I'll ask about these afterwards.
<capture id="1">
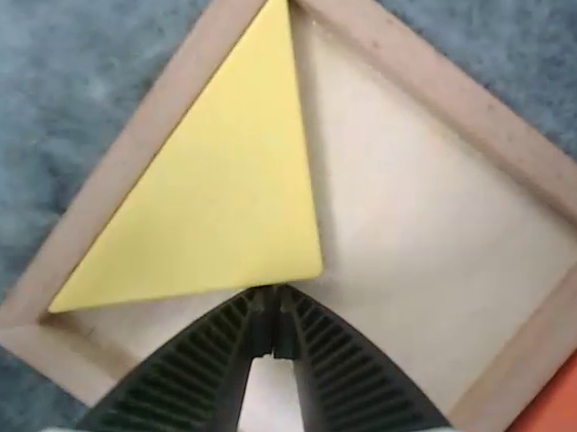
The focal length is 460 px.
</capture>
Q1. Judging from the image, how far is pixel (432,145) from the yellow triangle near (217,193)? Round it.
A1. 6 cm.

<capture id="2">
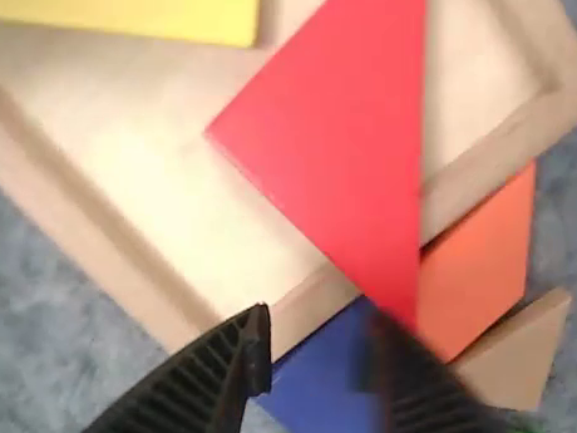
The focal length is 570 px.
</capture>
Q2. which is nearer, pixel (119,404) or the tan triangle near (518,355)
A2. Pixel (119,404).

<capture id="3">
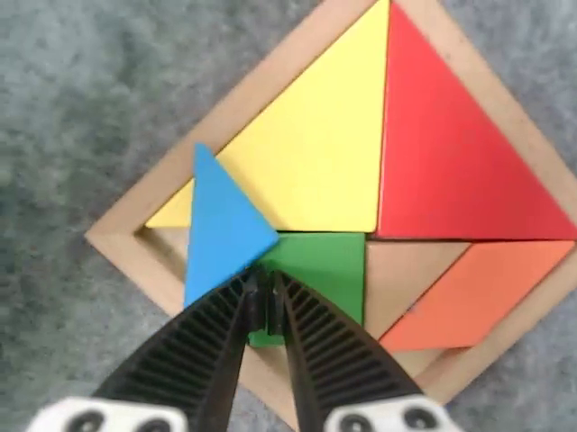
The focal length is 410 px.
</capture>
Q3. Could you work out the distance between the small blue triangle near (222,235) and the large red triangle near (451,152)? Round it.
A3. 7 cm.

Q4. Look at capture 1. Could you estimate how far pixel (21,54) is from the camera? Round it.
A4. 12 cm.

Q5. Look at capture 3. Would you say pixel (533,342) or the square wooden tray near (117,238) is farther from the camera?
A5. Pixel (533,342).

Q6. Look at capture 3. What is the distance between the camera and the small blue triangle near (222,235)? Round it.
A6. 12 cm.

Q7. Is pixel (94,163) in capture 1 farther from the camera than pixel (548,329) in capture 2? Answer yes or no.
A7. No.

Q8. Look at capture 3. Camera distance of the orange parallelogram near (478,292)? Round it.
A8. 13 cm.

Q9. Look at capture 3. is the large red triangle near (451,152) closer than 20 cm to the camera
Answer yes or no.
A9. Yes.

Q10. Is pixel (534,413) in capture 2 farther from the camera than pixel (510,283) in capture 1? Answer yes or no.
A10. Yes.

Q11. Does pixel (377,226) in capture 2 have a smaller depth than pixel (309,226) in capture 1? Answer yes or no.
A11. No.

